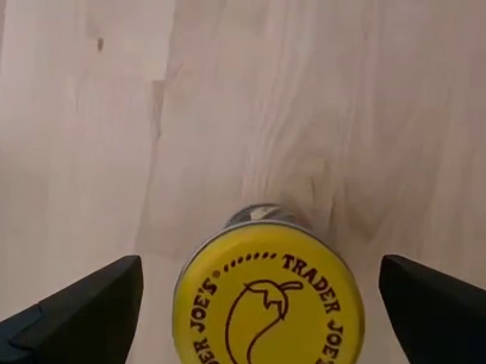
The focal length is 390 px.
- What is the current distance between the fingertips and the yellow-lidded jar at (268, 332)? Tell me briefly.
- From the end effector fingertips to the yellow-lidded jar at (268, 332) it is 2.2 centimetres.
